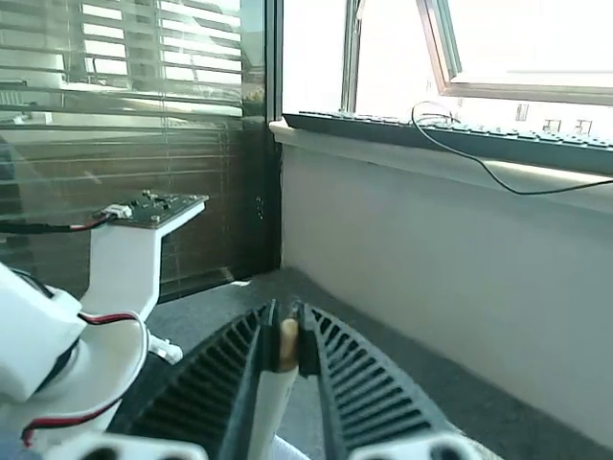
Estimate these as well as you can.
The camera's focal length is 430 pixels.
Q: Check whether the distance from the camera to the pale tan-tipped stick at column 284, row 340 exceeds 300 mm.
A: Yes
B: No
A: B: No
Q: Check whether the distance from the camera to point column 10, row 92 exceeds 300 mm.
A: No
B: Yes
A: B: Yes
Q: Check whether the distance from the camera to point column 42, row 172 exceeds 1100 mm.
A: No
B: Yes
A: A: No
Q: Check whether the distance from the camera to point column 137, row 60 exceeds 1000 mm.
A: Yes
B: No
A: B: No
